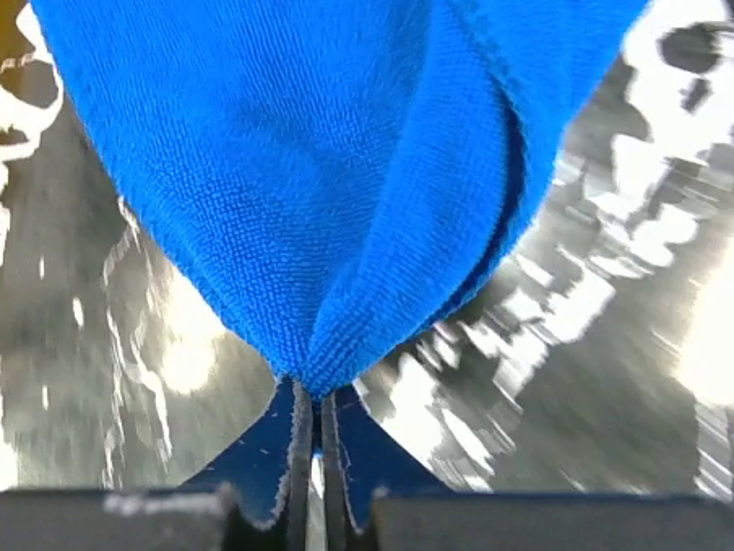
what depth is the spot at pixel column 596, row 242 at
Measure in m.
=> From where the picture was taken, the spot at pixel column 596, row 242 is about 0.153 m away.
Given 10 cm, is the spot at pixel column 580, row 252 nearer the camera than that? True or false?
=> False
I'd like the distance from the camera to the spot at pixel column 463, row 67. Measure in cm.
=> From where the picture was taken, the spot at pixel column 463, row 67 is about 13.1 cm away.
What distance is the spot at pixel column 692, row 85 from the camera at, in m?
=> The camera is separated from the spot at pixel column 692, row 85 by 0.143 m.
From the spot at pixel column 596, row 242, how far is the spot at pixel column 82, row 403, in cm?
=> distance from the spot at pixel column 596, row 242 to the spot at pixel column 82, row 403 is roughly 14.4 cm
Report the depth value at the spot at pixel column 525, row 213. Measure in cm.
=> From the lens, the spot at pixel column 525, row 213 is about 13.8 cm away.
